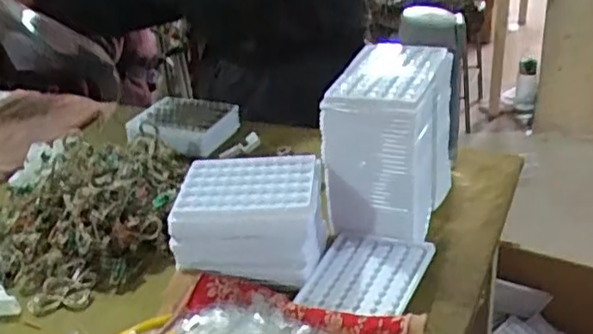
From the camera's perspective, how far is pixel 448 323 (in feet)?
1.66

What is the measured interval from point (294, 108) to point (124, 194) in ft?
1.79

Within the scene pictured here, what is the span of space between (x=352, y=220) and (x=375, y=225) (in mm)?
24

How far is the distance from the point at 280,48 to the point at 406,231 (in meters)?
0.43

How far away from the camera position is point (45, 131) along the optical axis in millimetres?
898

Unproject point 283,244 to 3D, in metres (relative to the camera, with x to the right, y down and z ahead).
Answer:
(-0.012, 0.068, 0.544)

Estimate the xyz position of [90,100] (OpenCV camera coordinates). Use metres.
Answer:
(-0.322, -0.104, 0.969)

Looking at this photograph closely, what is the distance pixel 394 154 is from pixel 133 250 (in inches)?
10.92

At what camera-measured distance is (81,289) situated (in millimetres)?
591

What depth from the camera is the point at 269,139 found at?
32.84 inches

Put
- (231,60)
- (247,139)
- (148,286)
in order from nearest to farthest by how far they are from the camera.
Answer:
(148,286) < (247,139) < (231,60)

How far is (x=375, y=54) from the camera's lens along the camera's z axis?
2.017 feet

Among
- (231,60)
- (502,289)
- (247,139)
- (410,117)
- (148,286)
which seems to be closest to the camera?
(410,117)

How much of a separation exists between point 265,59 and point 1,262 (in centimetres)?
52.6

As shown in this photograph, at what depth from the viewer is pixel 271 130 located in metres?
0.85

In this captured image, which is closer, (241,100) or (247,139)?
(247,139)

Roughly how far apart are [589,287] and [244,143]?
782 millimetres

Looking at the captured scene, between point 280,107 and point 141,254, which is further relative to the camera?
point 280,107

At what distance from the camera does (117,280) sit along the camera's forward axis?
592 mm

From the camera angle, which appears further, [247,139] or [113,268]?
[247,139]

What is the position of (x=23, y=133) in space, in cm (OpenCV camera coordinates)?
(-39.9, -4.8, 90.4)

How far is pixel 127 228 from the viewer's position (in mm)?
621

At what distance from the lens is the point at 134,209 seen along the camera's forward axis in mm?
626
